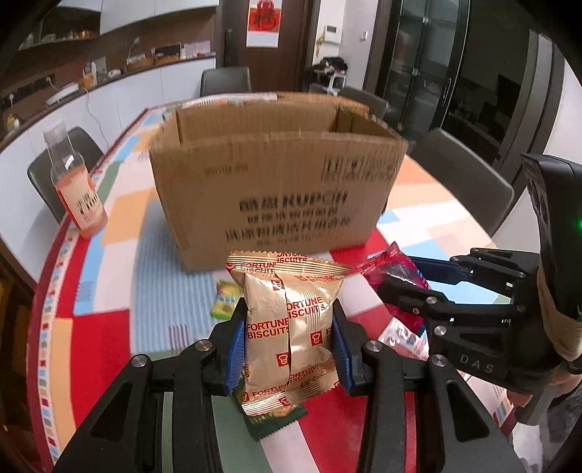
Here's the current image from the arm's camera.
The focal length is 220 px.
### Find the depth of the gold foil biscuit packet at (x=287, y=328). Give it in inches. Round it.
4 inches

### How far away does the point at (x=393, y=94) sit from the point where this was shot in inches? Round it.
54 inches

### What is the depth value of the open brown cardboard box at (x=276, y=175) in inches? Round it.
7 inches

### Is the point at (x=299, y=328) in excess of 1.6 inches from the lens? Return a boolean.
True

### So how far is the gold foil biscuit packet at (x=287, y=328) from the patchwork-coloured tablecloth at (x=109, y=328) in inches? Round it.
9 inches

### please estimate depth for the patchwork-coloured tablecloth at (x=109, y=328)
Give it in inches. Round it.
7 inches

### The point at (x=195, y=246) vs the point at (x=223, y=402): is the first one farther from the camera? Return a boolean.
True

